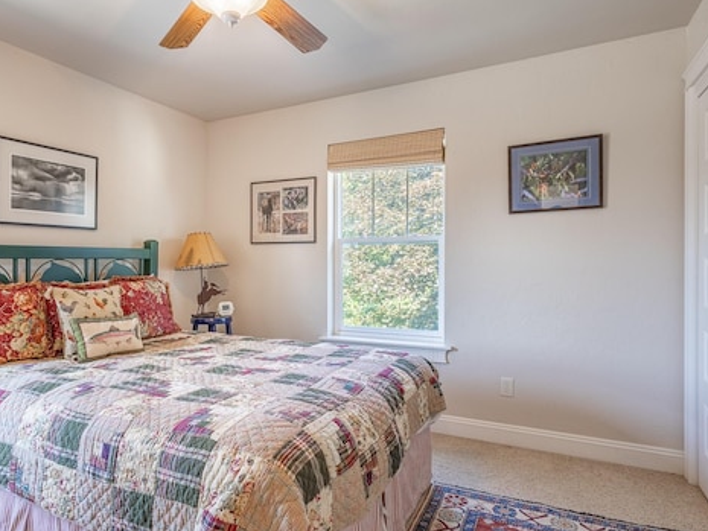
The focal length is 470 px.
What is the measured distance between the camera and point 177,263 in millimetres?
3633

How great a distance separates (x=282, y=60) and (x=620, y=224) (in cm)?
230

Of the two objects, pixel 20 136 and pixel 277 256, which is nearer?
pixel 20 136

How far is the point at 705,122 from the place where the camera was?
8.34ft

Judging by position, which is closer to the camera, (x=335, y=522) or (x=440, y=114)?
(x=335, y=522)

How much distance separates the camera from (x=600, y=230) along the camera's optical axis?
3005 millimetres

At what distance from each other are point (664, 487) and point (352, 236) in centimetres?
244

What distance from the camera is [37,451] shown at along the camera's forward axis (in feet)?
4.88

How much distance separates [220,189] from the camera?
413cm

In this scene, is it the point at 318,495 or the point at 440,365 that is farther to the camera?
the point at 440,365

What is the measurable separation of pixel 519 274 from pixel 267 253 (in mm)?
1981

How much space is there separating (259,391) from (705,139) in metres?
2.52

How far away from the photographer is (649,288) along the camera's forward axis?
2.91 m

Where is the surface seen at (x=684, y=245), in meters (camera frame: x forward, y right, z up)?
(2.81, 1.83, 0.11)

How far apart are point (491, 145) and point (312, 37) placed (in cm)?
157

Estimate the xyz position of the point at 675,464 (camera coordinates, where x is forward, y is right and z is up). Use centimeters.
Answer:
(284, 182, -114)

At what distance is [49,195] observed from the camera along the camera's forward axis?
9.08 feet

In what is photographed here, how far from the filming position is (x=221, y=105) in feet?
12.3

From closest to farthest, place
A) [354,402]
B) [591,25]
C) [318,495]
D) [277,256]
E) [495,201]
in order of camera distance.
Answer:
[318,495] < [354,402] < [591,25] < [495,201] < [277,256]

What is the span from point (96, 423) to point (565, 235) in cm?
279

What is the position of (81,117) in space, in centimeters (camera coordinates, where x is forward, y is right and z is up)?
(298, -182, 98)

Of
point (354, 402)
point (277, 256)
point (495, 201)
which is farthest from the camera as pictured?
point (277, 256)

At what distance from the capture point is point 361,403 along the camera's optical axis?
1.73 m
